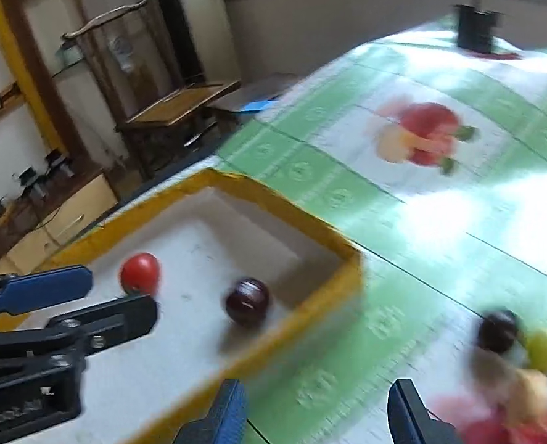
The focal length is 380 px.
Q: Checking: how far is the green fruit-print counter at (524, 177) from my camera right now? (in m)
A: 0.278 m
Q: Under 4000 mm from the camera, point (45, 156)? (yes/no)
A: Yes
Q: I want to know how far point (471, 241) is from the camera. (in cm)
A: 24.1 cm
